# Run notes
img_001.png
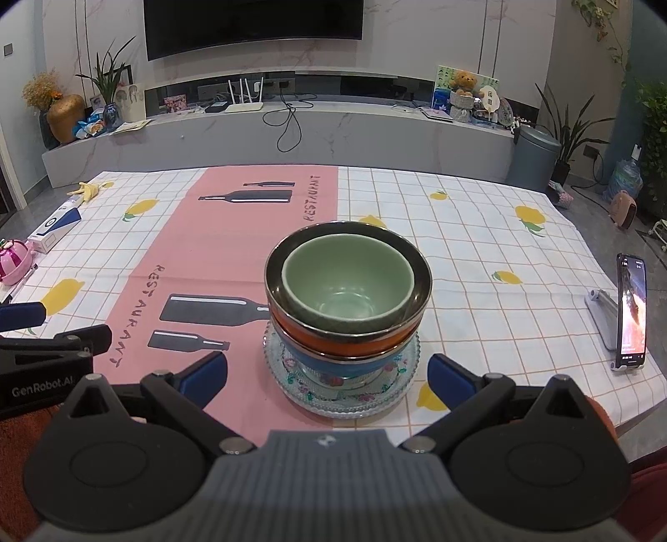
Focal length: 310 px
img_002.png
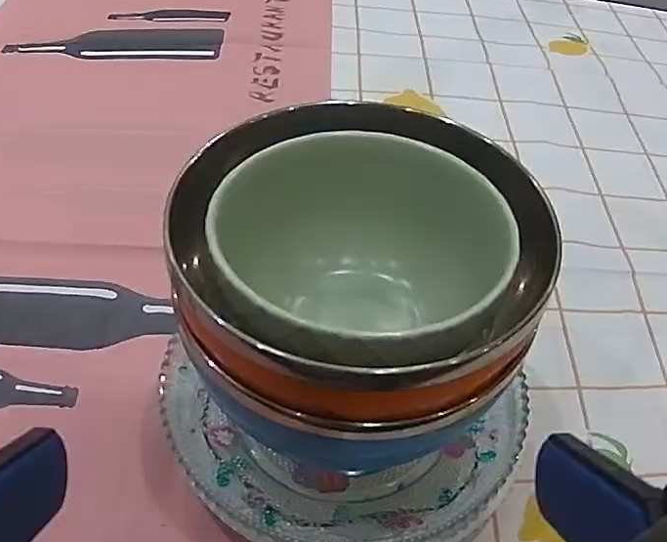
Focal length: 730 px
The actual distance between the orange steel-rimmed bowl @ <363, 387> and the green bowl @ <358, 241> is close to 7.7 cm.
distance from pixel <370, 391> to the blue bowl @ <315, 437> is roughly 2.6 cm
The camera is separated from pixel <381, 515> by 25.5 cm.
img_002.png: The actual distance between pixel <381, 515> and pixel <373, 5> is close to 43.8 cm.
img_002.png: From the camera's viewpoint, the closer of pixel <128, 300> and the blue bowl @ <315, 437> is the blue bowl @ <315, 437>.
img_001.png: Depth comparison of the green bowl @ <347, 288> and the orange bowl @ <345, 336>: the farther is the green bowl.
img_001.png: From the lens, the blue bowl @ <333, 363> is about 20.2 cm away.
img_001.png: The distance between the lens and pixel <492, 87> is 133.5 cm.
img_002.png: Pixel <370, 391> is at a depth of 18.8 cm.
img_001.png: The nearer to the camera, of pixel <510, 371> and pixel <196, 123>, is pixel <510, 371>.
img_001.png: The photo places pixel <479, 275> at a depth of 39.6 cm.
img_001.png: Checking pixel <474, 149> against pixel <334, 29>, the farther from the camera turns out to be pixel <474, 149>.
